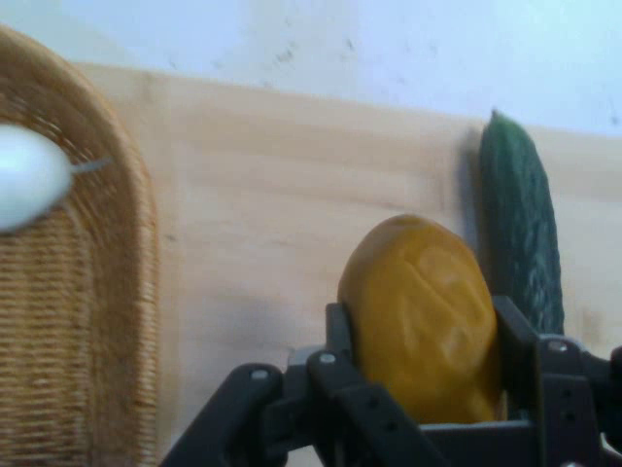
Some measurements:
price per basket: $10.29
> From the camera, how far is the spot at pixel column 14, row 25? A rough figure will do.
38 cm
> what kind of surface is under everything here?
it looks like a light wooden board or tabletop, with a whitish surface beyond it.
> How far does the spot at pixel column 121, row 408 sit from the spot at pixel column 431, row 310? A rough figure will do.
20 cm
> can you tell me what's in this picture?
a black gripper is holding a yellow-orange mango-like object near a dark green cucumber, with a woven basket holding something white on the left.
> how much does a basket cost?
$10.29
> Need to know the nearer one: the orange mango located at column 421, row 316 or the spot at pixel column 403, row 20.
the orange mango located at column 421, row 316
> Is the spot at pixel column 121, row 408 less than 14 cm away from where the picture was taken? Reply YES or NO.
NO
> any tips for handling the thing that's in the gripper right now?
keep a gentle but steady grip on it, since it's rounded and smooth and could slip out.
